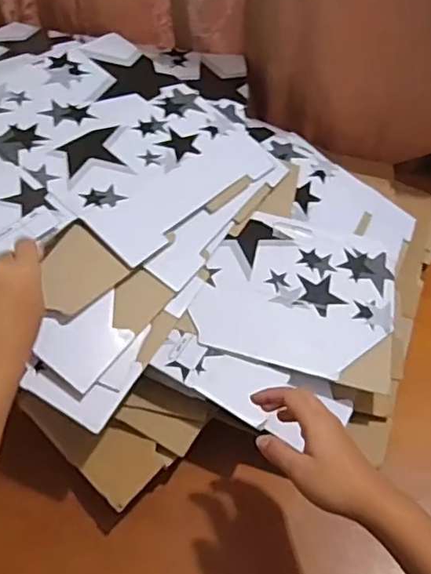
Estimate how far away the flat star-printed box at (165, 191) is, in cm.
72.4
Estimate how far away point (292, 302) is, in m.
0.675
